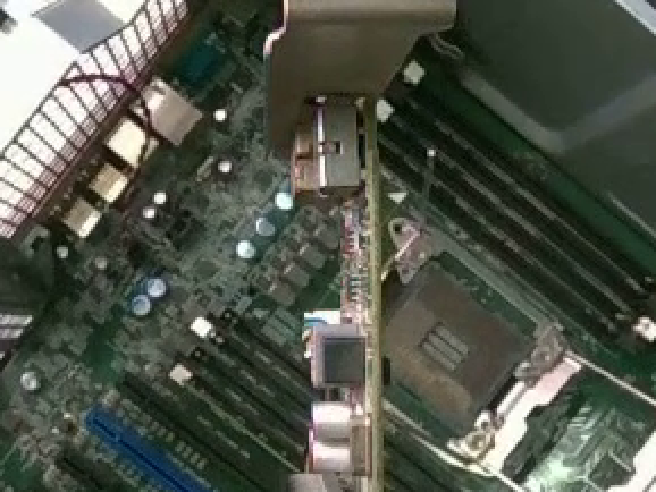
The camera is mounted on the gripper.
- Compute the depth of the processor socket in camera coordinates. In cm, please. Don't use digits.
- thirty-eight centimetres
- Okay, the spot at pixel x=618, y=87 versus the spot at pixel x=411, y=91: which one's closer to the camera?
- the spot at pixel x=618, y=87
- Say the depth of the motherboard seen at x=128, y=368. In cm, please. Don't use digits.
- thirty-seven centimetres
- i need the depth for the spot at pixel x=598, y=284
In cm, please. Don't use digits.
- thirty-nine centimetres
